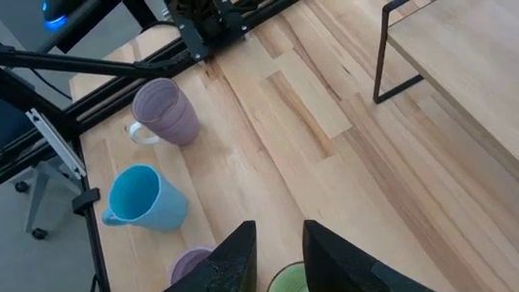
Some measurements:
Tell me if the purple mug at pixel (162, 110) would slide into a 5 cm opening without touching the sides. Yes or no?
=> no
Checking: how far is the purple mug at pixel (162, 110) from the white handle at pixel (150, 141)?
=> approx 6.7 cm
